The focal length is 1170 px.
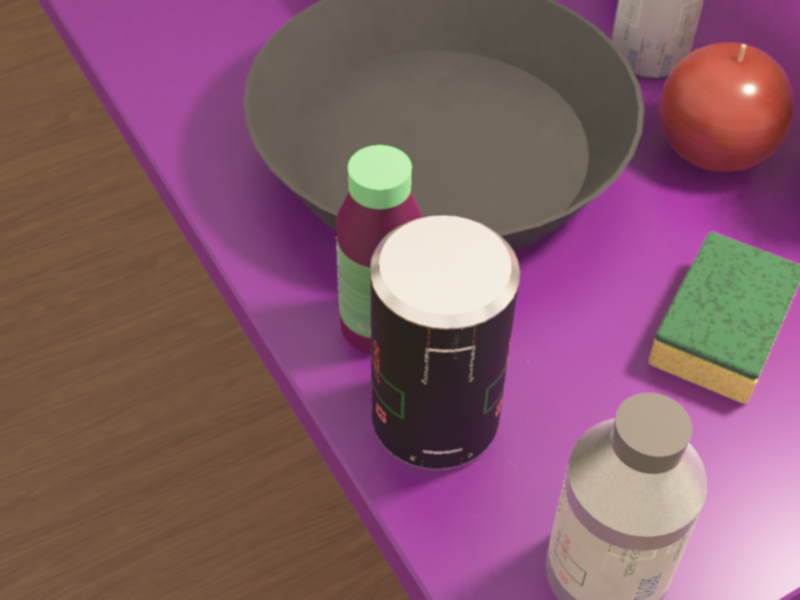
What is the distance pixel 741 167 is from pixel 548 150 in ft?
0.384

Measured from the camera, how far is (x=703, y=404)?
61.9 cm

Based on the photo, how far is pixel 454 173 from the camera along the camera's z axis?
28.46 inches

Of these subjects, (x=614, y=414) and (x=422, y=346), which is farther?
(x=614, y=414)

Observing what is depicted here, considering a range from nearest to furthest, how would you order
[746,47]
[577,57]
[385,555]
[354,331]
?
[385,555]
[354,331]
[746,47]
[577,57]

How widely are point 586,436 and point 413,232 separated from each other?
11.9cm

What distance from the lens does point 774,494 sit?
0.585 meters

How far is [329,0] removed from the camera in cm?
76.6

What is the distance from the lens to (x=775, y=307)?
627 millimetres

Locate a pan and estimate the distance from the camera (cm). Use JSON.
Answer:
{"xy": [450, 102], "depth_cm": 76.5}

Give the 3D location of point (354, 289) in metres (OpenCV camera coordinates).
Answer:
(-0.023, -0.005, 0.601)

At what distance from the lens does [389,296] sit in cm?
50.7

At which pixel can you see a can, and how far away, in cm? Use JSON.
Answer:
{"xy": [440, 339], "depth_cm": 50.5}

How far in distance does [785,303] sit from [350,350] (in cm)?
23.5

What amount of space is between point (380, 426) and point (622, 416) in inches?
6.15

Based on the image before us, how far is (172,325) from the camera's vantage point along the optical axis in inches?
61.78

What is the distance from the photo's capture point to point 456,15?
0.791 meters

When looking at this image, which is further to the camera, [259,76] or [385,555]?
[259,76]

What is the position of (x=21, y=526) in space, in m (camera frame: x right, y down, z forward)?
(-0.443, 0.265, 1.374)
